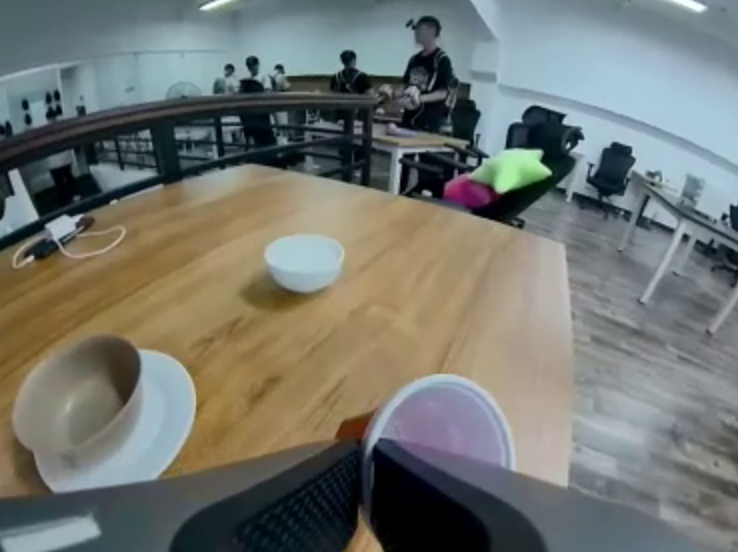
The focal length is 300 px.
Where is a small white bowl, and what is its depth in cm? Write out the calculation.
Position in the image: (301, 263)
Endpoints: (267, 264), (343, 264)
Apparent size = 343 - 267 = 76 px
True size ≈ 9.9 cm
Depth = focal length · true size / apparent size = 300 · 9.9 / 76 = 39.1 cm
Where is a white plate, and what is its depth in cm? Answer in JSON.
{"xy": [167, 411], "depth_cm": 21.8}
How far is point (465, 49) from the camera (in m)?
3.819
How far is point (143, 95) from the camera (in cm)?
420.8
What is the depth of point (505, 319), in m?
0.371
